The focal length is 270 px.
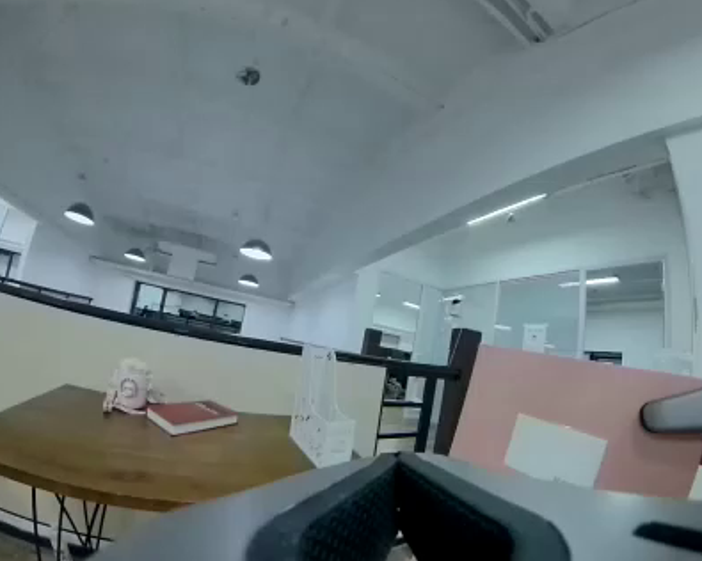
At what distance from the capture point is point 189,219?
5980mm

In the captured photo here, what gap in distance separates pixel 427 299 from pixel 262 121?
3697 mm

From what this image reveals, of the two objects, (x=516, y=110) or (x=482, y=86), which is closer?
(x=516, y=110)

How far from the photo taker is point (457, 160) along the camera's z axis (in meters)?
1.934

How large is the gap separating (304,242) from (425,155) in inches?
166.36

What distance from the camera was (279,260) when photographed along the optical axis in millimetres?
6986

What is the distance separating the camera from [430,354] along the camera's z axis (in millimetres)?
4444

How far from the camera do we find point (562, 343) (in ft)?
8.052

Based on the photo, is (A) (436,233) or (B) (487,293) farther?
(B) (487,293)

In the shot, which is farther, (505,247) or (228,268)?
(228,268)

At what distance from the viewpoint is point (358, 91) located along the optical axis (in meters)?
2.608

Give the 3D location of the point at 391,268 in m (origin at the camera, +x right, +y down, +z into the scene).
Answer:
(0.653, -0.193, 4.300)

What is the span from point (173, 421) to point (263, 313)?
20.905ft

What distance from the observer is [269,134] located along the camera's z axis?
3464 mm

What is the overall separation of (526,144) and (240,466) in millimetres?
1977

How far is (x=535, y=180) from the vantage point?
1279 millimetres

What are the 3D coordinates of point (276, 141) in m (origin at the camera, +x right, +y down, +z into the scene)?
(-1.054, -1.931, 3.574)

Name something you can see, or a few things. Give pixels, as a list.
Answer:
- file holder (320,414)
- folder (566,428)
